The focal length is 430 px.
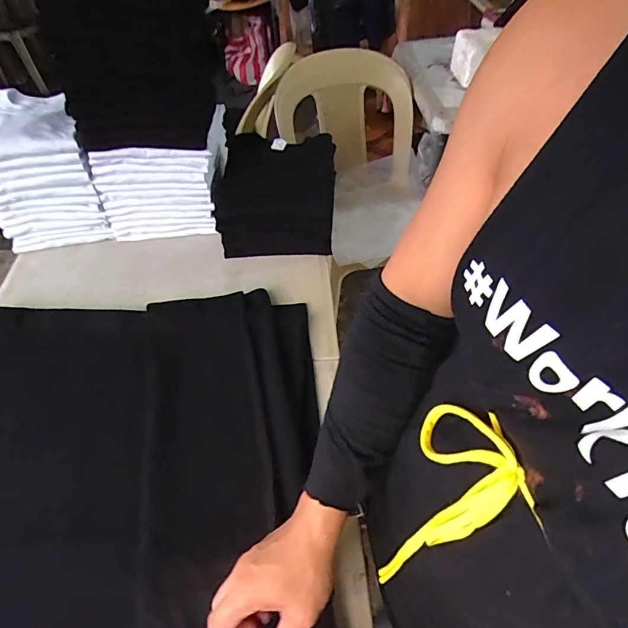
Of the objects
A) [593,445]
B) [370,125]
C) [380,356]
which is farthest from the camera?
[370,125]

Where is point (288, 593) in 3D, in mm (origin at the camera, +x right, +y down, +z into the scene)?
(-22, 238, 372)

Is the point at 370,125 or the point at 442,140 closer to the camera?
the point at 442,140

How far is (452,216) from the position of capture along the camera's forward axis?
0.946 feet

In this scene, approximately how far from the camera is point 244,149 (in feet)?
2.870

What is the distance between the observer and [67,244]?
0.876m

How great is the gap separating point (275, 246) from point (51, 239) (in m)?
0.454

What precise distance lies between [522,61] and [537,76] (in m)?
0.014

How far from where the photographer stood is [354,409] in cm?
38.8

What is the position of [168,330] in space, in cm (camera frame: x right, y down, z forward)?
(-23.5, 2.7, 69.7)

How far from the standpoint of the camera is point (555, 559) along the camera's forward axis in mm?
224

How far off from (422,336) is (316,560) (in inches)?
8.45

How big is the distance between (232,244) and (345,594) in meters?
0.581

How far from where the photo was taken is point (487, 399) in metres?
0.271

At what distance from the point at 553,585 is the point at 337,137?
146.7 cm

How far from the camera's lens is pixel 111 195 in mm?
805

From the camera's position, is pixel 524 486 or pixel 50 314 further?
pixel 50 314

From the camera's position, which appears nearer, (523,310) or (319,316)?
(523,310)

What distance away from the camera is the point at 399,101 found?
142.8 cm

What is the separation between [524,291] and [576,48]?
115mm

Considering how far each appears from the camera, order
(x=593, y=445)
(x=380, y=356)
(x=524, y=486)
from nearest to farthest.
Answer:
(x=593, y=445) < (x=524, y=486) < (x=380, y=356)

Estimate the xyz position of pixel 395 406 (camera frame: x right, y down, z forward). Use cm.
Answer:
(7.2, 8.2, 38.4)

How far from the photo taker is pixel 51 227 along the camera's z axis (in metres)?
0.837
